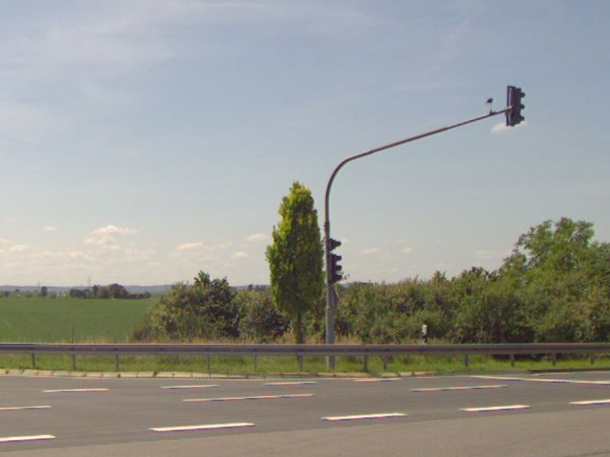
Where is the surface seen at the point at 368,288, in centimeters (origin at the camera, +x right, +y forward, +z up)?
(255, 3814, -246)

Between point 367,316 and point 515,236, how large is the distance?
28145 millimetres

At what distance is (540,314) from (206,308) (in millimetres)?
14596

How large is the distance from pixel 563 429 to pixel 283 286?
18.9 metres

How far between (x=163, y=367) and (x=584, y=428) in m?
14.5

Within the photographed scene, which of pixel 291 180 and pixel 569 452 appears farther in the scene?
pixel 291 180

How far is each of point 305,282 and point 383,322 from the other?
6.88m

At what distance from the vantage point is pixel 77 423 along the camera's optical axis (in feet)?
35.6

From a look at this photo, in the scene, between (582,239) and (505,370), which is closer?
(505,370)

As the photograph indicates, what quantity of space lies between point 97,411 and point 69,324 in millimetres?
18478

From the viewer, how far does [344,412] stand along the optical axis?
13.1 m

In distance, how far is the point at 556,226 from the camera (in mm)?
60512

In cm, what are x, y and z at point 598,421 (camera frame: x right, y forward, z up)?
(384, 1246, -251)

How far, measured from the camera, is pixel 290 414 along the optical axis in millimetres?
12562

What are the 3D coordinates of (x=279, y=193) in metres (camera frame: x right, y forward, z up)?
(-0.94, 30.18, 1.14)

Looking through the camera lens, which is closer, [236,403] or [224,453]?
[224,453]

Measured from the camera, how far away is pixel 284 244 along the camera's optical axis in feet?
97.4

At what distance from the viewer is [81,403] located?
13.6 m

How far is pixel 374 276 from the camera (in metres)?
39.4

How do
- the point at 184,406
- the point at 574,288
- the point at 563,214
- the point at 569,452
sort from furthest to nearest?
the point at 563,214 → the point at 574,288 → the point at 184,406 → the point at 569,452

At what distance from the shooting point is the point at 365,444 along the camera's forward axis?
9.65 metres

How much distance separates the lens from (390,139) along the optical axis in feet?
80.2

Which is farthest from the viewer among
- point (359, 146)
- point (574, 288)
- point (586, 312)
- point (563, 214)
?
point (563, 214)
